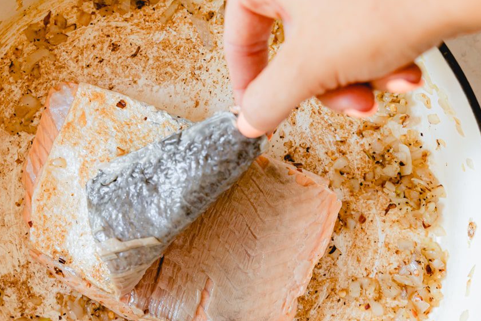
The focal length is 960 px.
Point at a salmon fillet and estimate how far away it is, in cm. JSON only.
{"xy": [205, 260], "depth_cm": 48.5}
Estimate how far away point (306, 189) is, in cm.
47.9
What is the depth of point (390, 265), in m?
0.512
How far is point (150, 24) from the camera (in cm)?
51.6
